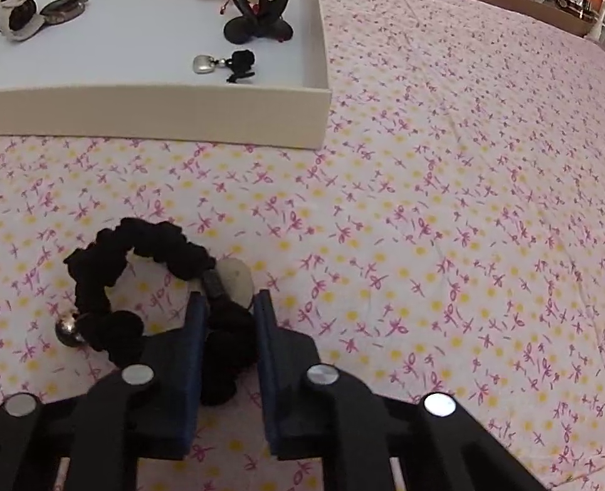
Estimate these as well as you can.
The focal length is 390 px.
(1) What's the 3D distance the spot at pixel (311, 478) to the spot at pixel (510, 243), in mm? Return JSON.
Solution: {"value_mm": 129}
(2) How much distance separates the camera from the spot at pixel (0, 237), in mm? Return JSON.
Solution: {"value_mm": 132}
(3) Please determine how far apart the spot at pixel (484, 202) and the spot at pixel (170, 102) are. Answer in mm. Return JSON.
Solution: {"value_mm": 153}
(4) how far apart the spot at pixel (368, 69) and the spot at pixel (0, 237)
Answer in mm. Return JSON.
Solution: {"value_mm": 226}
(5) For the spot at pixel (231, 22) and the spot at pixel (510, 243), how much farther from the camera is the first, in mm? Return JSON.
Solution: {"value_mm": 67}
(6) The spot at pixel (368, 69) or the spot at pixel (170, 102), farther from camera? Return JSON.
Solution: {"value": "spot at pixel (368, 69)"}
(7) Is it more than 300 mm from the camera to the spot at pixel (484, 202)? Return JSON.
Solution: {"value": false}
